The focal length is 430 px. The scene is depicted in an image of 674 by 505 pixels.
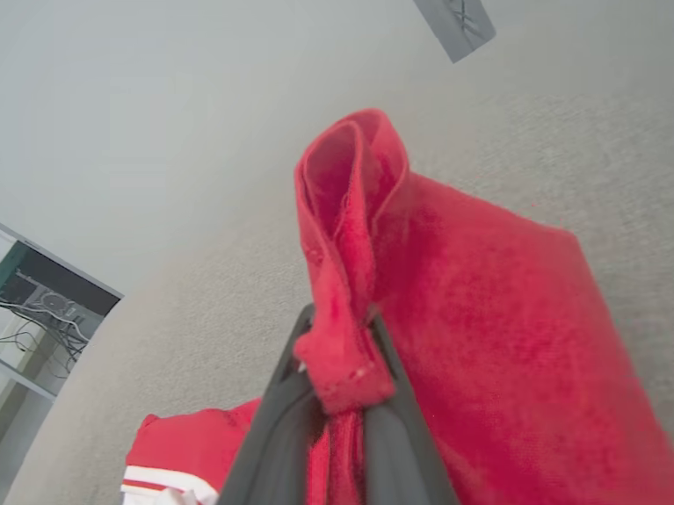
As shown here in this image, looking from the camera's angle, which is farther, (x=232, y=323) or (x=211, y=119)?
(x=211, y=119)

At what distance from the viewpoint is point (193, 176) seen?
0.81m

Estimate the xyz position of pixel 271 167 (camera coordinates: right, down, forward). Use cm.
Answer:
(-11.8, -15.3, 79.2)

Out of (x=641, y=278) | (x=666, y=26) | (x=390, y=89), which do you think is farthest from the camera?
(x=390, y=89)

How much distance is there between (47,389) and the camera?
147.5 cm

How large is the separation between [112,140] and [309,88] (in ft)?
1.19

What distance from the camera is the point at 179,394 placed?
32.9cm

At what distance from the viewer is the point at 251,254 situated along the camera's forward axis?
39.5cm

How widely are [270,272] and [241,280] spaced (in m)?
0.04

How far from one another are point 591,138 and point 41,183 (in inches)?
36.31

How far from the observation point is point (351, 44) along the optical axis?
647mm

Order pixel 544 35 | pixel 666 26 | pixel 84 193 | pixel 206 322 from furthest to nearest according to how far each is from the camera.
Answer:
pixel 84 193 > pixel 206 322 > pixel 544 35 > pixel 666 26

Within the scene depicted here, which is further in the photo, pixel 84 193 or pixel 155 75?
pixel 84 193

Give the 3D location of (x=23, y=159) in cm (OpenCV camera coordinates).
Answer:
(-57.3, -17.0, 79.1)

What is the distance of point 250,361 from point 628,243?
0.738 ft

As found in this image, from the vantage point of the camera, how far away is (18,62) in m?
0.68

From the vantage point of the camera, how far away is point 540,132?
23.7cm

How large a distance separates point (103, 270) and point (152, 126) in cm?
41.1

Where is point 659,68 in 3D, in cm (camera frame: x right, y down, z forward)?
(15.5, -8.8, 21.0)

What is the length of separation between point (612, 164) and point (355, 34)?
53.0 cm

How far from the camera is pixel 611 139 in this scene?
0.660ft

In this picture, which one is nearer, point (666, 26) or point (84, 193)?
point (666, 26)

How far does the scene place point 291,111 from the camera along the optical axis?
28.37 inches
